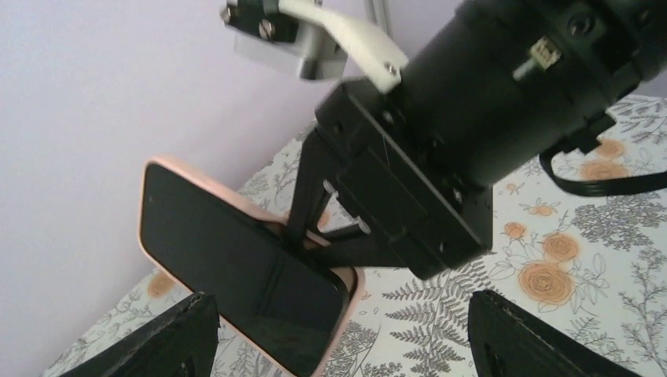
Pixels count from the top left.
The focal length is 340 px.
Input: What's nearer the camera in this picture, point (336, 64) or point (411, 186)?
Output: point (411, 186)
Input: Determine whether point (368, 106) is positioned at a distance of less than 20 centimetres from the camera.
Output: yes
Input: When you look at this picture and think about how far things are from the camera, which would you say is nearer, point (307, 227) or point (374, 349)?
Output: point (307, 227)
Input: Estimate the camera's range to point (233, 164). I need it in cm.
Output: 48.5 centimetres
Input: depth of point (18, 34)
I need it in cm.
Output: 28.1 centimetres
